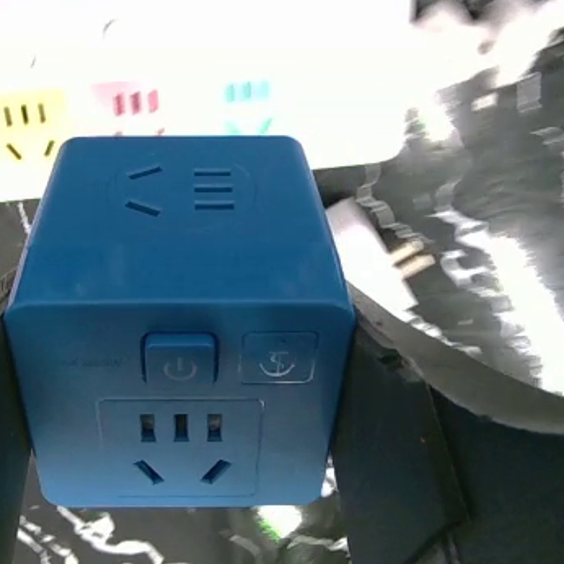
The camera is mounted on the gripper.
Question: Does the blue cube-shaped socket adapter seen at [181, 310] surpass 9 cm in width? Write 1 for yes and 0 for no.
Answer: 0

